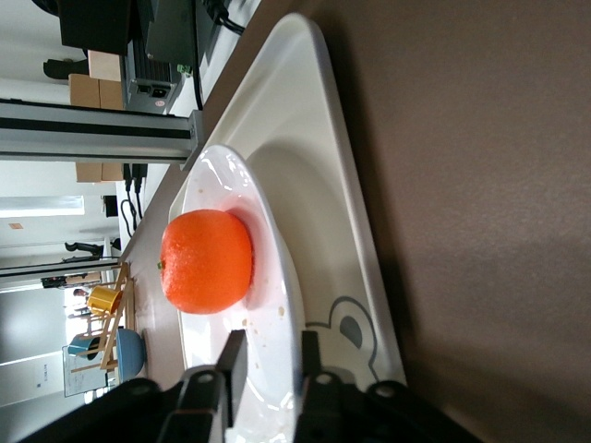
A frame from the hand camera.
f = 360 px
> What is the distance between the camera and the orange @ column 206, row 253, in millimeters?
225 mm
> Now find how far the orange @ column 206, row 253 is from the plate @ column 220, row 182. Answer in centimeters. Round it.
5 cm
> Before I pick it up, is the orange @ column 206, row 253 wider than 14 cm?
no
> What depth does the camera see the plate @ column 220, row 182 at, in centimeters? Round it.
25 cm
